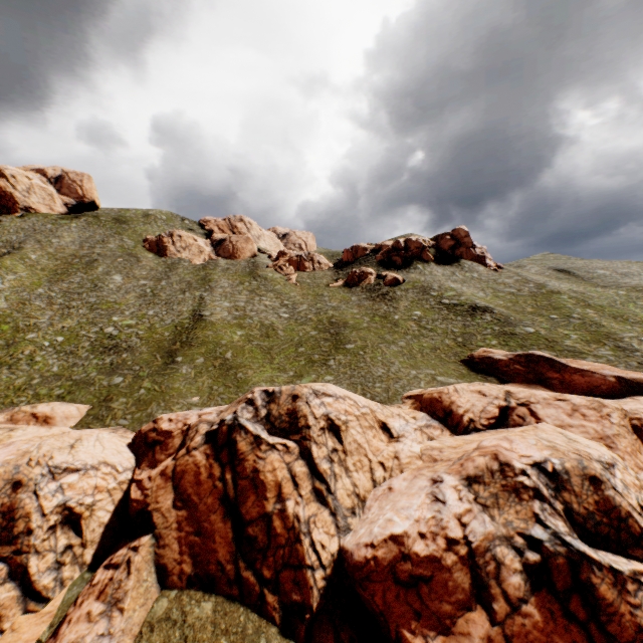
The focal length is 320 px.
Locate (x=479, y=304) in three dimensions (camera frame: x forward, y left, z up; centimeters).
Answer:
(4822, -2373, 249)

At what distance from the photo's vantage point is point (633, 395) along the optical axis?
1107 inches

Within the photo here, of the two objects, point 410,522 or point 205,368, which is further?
point 205,368

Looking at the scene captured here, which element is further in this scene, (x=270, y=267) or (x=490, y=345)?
(x=270, y=267)

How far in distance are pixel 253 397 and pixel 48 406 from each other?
20.9 m

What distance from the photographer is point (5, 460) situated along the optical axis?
18.6m

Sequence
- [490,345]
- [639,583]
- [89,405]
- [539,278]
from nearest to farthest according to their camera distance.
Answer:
[639,583]
[89,405]
[490,345]
[539,278]

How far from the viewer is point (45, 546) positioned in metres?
17.1

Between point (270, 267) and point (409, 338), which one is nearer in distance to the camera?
point (409, 338)

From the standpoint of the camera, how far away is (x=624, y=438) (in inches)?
903

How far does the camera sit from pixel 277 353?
4072 centimetres

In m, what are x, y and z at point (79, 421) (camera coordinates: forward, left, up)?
(30.03, 22.57, -9.34)

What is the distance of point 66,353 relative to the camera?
4056 cm

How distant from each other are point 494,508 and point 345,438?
9.03 m

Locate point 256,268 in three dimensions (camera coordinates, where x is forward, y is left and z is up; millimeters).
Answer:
(67188, 13542, 11023)

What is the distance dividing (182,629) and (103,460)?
1095 cm

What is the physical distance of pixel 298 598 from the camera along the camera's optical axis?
50.3 feet

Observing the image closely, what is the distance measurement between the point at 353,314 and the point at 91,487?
37.7 metres

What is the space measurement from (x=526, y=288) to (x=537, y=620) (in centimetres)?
5252

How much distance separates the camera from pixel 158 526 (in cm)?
1839

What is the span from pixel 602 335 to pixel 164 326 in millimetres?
57124

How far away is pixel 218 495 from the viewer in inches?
734

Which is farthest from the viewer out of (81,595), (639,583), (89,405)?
(89,405)
